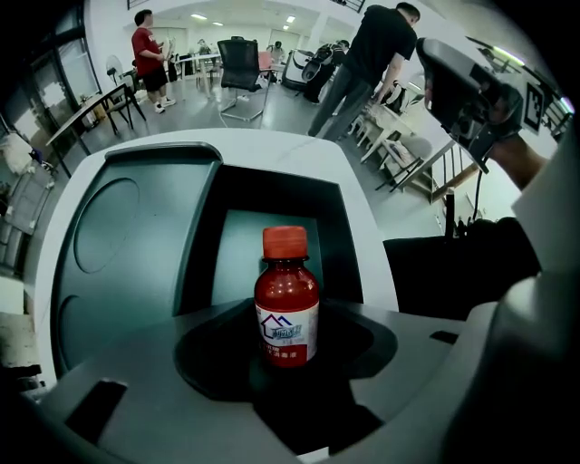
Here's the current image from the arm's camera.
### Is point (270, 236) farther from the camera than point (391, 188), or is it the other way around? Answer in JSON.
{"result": "point (391, 188)"}

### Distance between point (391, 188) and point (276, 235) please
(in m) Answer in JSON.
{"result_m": 2.22}

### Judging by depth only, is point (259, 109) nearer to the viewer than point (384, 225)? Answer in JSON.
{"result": false}

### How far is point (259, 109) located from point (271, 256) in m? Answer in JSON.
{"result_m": 2.49}

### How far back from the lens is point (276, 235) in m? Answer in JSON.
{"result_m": 0.08}

